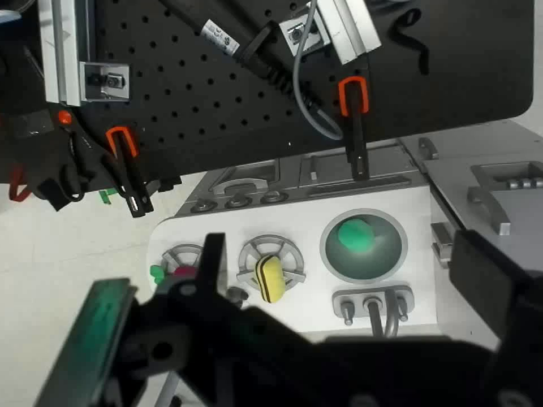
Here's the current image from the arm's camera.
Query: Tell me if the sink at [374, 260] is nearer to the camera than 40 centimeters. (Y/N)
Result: N
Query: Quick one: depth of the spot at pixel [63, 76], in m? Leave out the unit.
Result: 0.462
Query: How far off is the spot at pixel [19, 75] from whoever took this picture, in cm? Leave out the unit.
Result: 49.9
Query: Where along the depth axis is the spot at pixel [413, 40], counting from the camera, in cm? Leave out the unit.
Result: 42.1
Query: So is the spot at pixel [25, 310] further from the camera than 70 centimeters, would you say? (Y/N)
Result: Y
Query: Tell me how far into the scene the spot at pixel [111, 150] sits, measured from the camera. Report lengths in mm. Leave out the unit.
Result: 511
